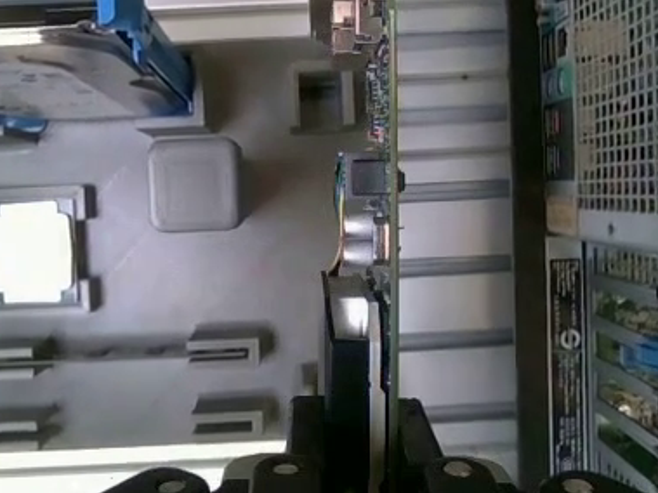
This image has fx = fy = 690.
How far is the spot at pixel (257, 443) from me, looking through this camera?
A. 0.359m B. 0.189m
A
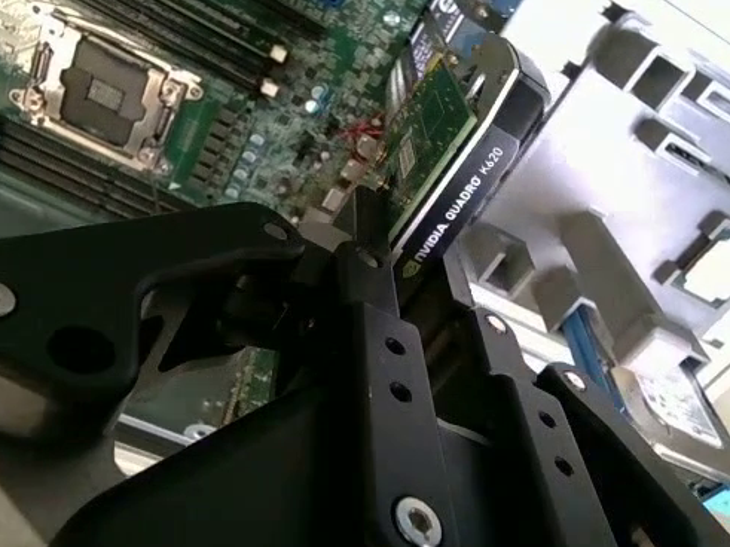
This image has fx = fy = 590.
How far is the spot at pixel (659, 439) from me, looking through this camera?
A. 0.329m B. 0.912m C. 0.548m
A
